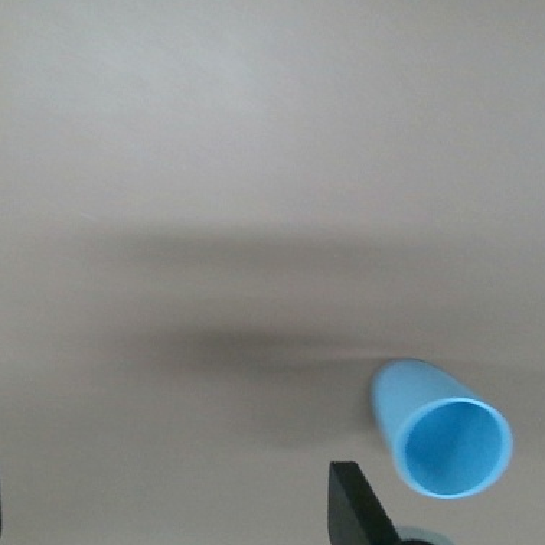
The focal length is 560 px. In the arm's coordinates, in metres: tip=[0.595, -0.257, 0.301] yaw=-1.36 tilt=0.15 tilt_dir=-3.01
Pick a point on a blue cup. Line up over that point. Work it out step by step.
Blue cup: at (444, 423)
Where the gripper would land: (192, 250)
Error right in the picture ≈ 0.200 m
Error up in the picture ≈ -0.135 m
Picture right, in the arm's axes = (cos(yaw), sin(yaw)) = (cos(-1.36), sin(-1.36)) = (0.209, -0.978)
Picture up, in the arm's axes = (-sin(yaw), cos(yaw)) = (0.978, 0.209)
Move = error right × picture right + error up × picture up = 0.200 × (0.209, -0.978) + (-0.135) × (0.978, 0.209) = (-0.090, -0.224) m
Goal = tip + move = (0.595, -0.257) + (-0.090, -0.224) = (0.505, -0.481) m
Length of the move = √((-0.090)² + (-0.224)²) = 0.241 m
Lined up before the move (within 0.02 m)? 0.241 ≥ 0.02, so no
